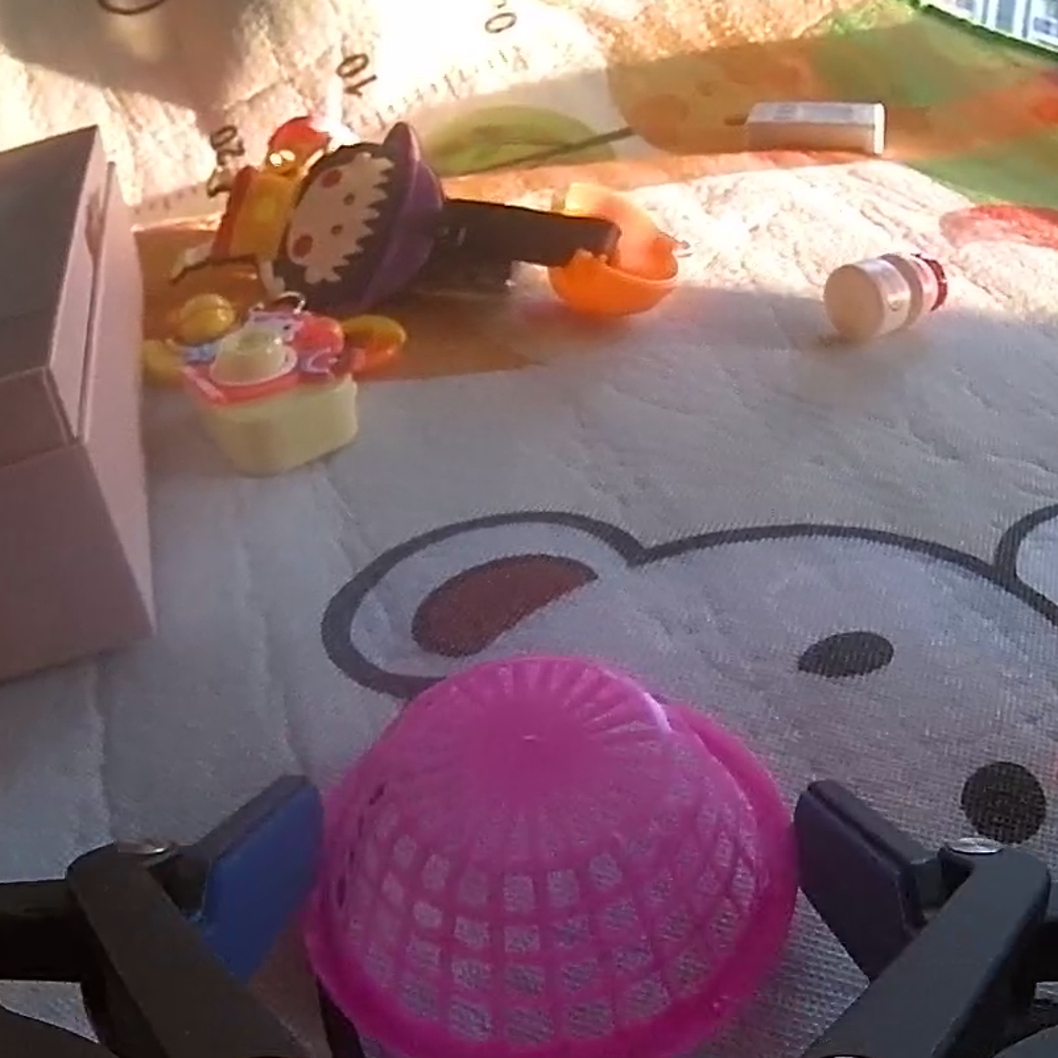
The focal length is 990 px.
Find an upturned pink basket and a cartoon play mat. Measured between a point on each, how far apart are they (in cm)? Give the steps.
Upturned pink basket: pixel (552, 863), depth ≈ 12.1 cm
Cartoon play mat: pixel (684, 504), depth ≈ 24.1 cm
Gap in the image plane ≈ 6.1 cm
Depth gap = 24.1 - 12.1 = 12.0 cm
Straight-line distance = sqrt(gap in the image plane^2 + depth gap^2) = sqrt(6.1^2 + 12.0^2) = 13.5 cm
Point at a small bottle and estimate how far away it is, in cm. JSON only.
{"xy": [880, 293], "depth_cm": 29.9}
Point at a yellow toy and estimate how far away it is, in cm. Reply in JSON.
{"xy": [282, 418], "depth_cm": 24.5}
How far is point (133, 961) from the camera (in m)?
0.07
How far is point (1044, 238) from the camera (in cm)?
40.1
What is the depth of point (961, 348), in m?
0.31
